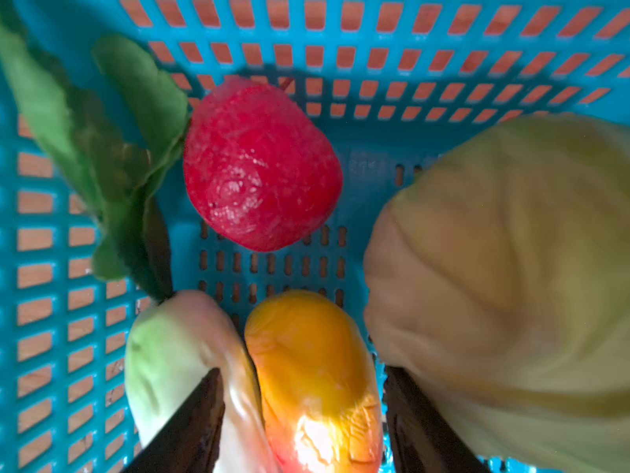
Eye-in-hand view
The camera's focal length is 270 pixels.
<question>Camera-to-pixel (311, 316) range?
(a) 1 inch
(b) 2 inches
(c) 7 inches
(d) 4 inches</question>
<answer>d</answer>
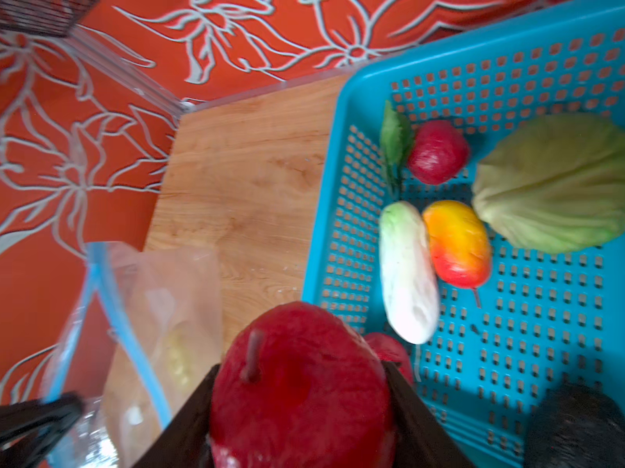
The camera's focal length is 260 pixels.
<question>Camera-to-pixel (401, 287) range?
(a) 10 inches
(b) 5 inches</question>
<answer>a</answer>
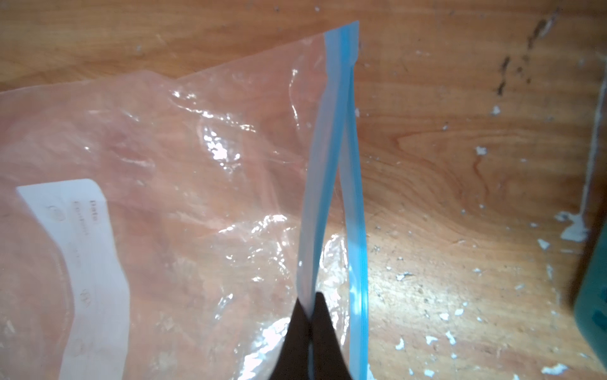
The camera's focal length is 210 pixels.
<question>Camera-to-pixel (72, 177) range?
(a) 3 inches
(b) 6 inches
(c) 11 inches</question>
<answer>b</answer>
